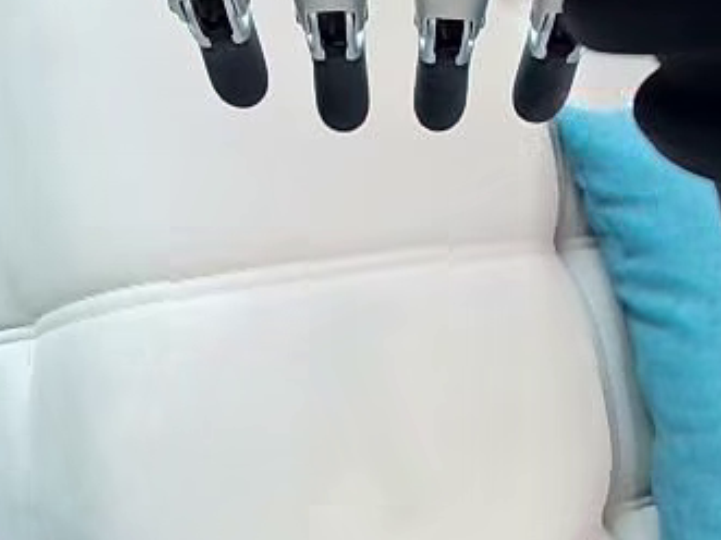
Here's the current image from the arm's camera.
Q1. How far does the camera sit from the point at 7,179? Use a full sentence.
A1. The photo places the point at 7,179 at a depth of 36.9 centimetres.

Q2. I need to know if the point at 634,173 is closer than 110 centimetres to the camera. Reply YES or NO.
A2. YES

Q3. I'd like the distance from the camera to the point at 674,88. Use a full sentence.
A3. The camera sees the point at 674,88 at a depth of 5.8 centimetres.

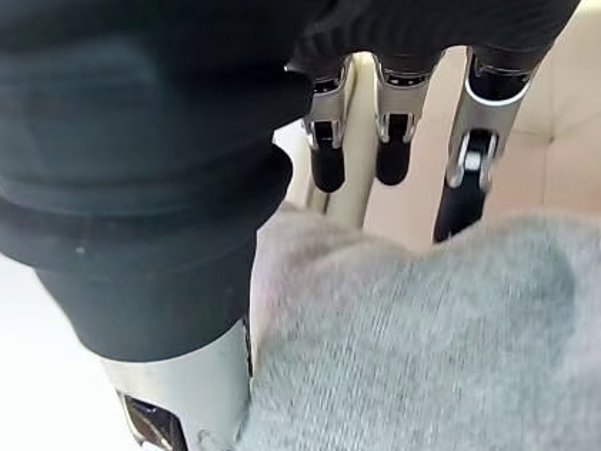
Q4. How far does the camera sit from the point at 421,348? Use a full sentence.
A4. The photo places the point at 421,348 at a depth of 7.9 centimetres.

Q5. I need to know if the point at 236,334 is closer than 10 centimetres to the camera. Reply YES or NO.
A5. YES

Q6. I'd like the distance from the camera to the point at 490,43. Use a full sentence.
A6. The camera sees the point at 490,43 at a depth of 6.5 centimetres.

